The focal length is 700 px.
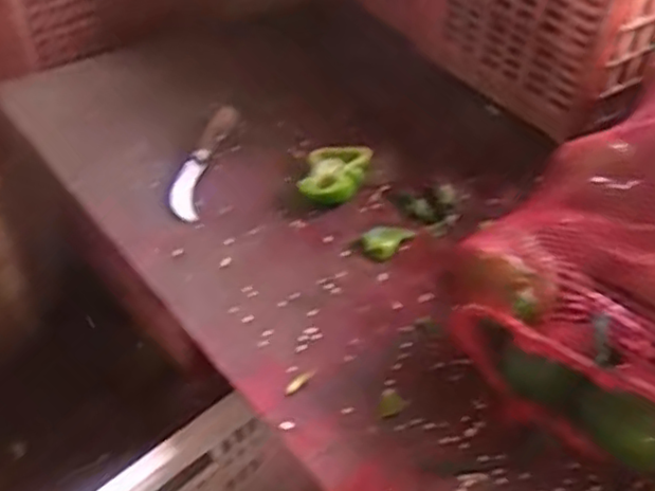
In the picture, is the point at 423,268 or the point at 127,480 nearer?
the point at 127,480

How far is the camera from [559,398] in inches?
21.88

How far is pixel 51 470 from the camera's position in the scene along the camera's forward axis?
0.972 meters

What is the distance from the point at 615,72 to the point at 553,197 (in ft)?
1.169

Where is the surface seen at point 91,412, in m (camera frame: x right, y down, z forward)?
(-0.336, 0.237, 1.010)

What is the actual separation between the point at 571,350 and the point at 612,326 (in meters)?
0.033

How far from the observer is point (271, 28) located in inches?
41.77

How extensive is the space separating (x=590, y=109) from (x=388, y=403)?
0.494 m

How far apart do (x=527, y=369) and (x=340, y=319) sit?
0.603ft

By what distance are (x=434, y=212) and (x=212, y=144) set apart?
288 mm

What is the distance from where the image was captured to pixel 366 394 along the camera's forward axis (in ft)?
1.973

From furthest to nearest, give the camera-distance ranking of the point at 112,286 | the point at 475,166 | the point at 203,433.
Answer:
the point at 112,286 → the point at 475,166 → the point at 203,433

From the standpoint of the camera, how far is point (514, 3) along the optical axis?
899mm

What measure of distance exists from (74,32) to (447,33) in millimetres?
652

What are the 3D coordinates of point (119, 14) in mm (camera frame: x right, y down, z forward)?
(-364, -404, 1240)

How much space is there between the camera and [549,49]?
34.57 inches

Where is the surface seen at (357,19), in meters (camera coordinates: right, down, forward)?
(0.051, -0.384, 1.194)

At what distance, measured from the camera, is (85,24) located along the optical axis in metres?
1.231

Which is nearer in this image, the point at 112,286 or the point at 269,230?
the point at 269,230

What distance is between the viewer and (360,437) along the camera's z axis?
568 millimetres

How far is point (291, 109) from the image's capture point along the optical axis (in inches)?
37.11

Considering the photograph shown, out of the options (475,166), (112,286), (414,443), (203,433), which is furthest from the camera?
(112,286)

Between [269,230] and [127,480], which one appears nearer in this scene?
[127,480]
